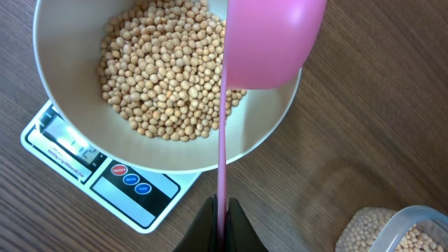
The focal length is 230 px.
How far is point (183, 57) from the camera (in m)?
0.183
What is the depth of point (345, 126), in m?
0.275
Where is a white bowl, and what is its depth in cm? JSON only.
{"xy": [71, 21], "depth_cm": 15.1}
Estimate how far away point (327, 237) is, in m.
0.266
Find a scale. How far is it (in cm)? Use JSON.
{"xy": [138, 193], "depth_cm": 21.5}
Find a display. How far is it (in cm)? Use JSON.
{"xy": [64, 135], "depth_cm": 20.6}
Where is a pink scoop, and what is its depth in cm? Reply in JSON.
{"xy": [273, 25], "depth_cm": 9.7}
